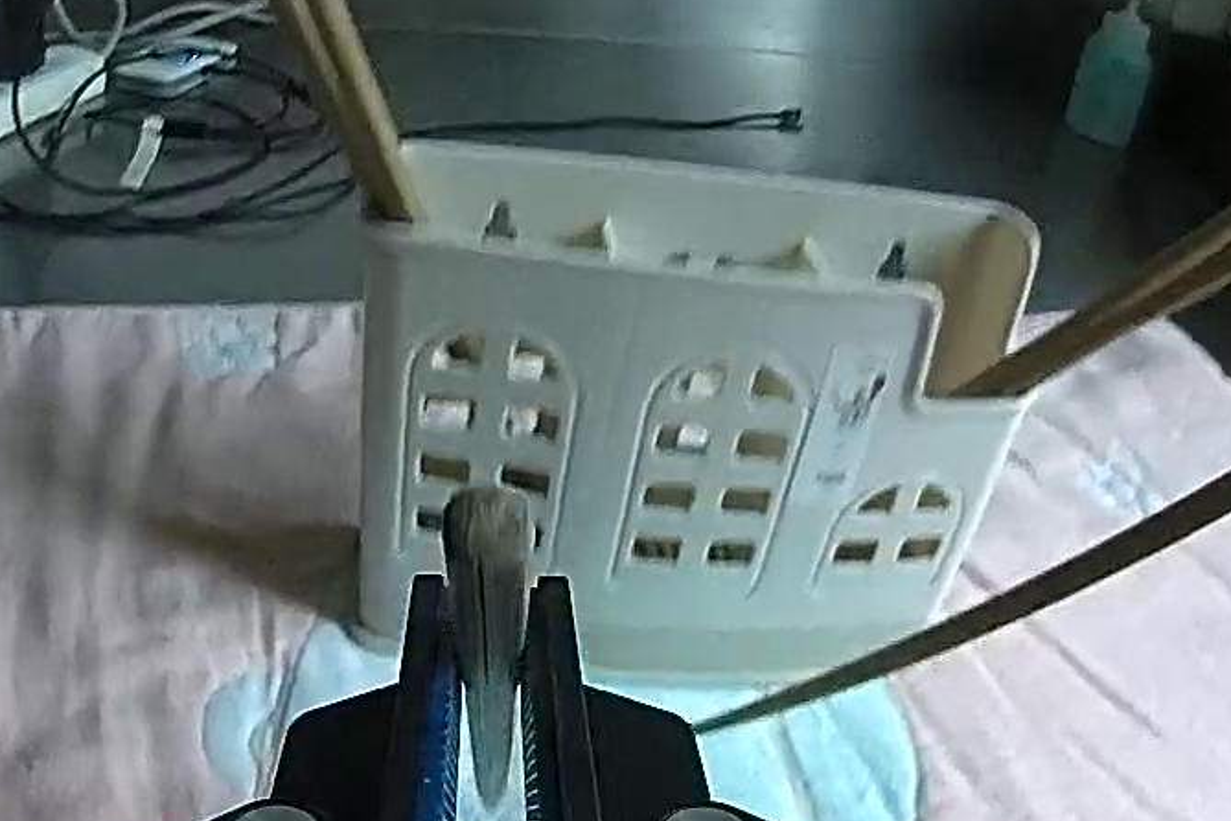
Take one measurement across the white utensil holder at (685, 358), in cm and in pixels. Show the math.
True size ≈ 15.4 cm
Edge pixels: (660, 676), (711, 169)
Apparent size = √((711 − 660)² + (676 − 169)²) = 510 px
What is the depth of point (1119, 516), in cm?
42.8
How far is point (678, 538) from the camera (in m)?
0.31
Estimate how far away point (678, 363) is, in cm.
28.1
